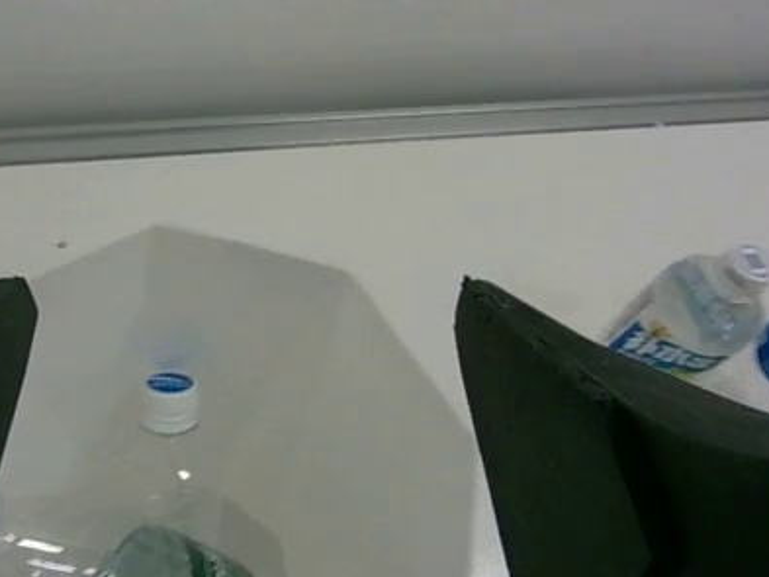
fingertip-to-bottle at 697,313 distance (cm): 45
